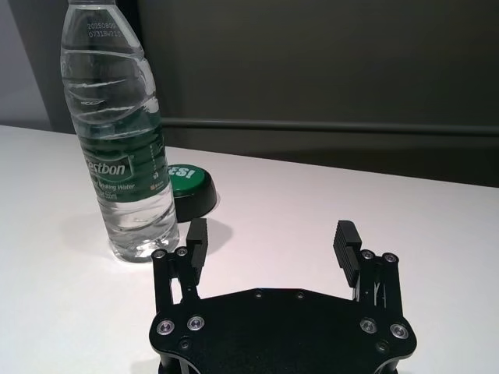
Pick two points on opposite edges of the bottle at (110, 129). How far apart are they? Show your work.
Physical size ≈ 5.7 cm
Endpoints: (77, 136), (160, 121)
Apparent size = √((160 − 77)² + (136 − 121)²) = 84 px
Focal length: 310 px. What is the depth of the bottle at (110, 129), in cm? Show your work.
Depth = focal length × physical size / apparent size = 310 × 5.7 / 84 = 21.0 cm
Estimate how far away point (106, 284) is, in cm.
25.6
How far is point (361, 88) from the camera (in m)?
0.844
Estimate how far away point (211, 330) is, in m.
0.101
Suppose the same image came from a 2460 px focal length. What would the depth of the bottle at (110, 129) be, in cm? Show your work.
Depth = focal length × physical size / apparent size = 2460 × 5.7 / 84 = 166.9 cm
